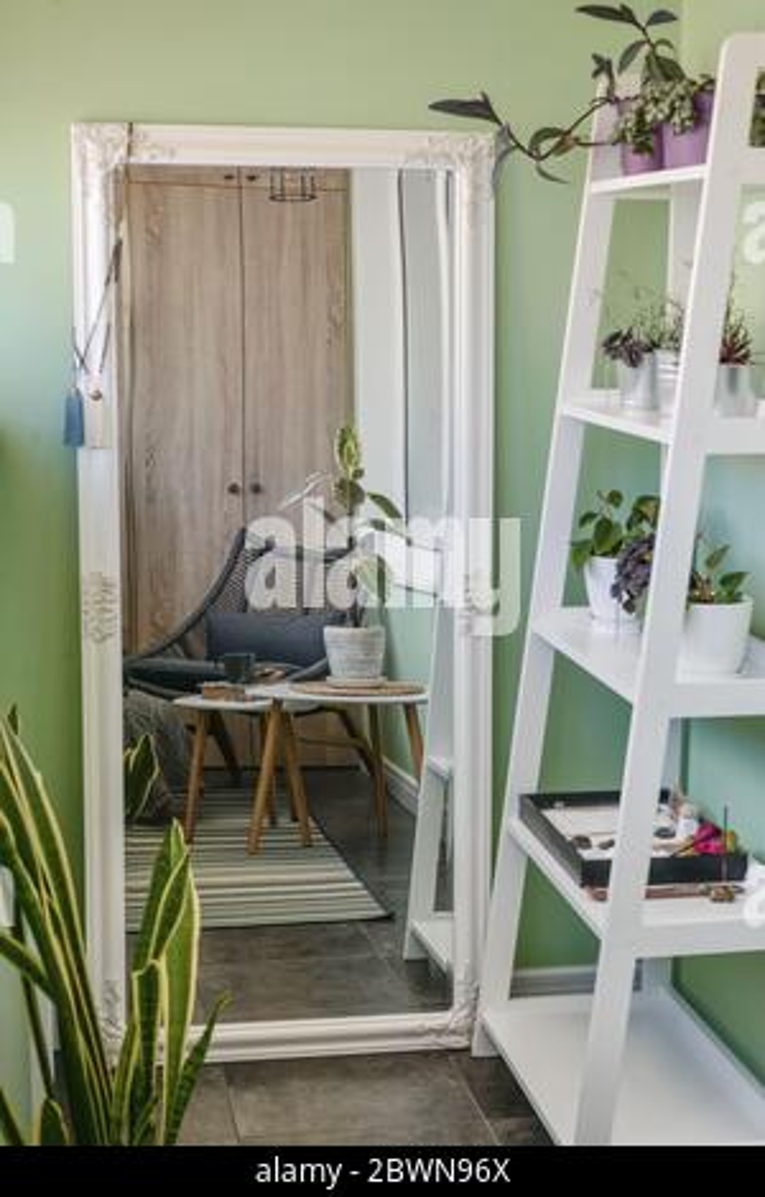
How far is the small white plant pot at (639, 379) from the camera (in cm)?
311.5
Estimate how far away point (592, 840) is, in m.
3.03
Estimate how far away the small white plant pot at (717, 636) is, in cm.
287.1
